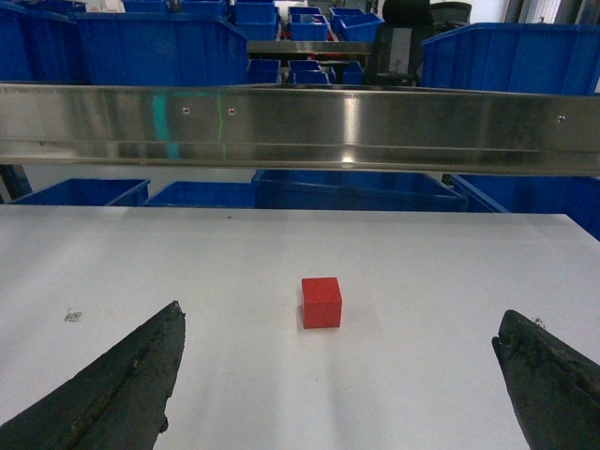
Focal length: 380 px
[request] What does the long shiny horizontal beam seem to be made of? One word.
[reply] Metal
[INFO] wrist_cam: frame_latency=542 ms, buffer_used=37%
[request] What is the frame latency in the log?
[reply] 542 ms
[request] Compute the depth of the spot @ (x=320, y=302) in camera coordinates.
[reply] Somewhere near 34.9 cm.
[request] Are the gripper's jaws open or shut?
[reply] The gripper's jaws are open.
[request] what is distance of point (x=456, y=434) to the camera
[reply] About 27.7 cm from the camera.
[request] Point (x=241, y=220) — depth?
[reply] Roughly 54.5 cm.
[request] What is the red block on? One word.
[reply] Table
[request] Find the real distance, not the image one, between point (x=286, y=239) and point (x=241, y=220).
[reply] Approximately 8.3 cm.
